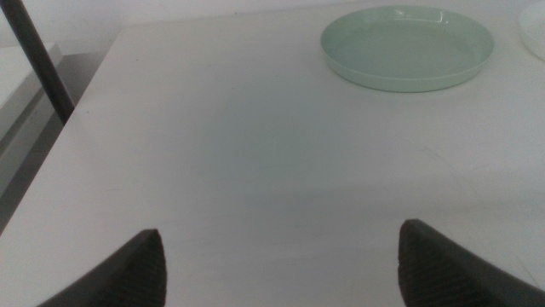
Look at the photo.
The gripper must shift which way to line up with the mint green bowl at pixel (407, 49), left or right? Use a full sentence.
Horizontally, the mint green bowl at pixel (407, 49) is offset from the gripper to the right.
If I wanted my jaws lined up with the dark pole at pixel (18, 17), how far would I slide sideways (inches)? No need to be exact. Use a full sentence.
With respect to the gripper tips, the lateral displacement of the dark pole at pixel (18, 17) is 9 inches to the left.
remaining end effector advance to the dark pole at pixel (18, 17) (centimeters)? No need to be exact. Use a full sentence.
Counting only the direction the gripper points, the dark pole at pixel (18, 17) is ahead of the jaw tips by 28 centimeters.
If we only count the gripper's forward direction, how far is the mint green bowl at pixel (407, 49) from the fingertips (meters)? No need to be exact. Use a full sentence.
In the pointing direction, the distance still to close between the jaws and the mint green bowl at pixel (407, 49) is 0.36 meters.
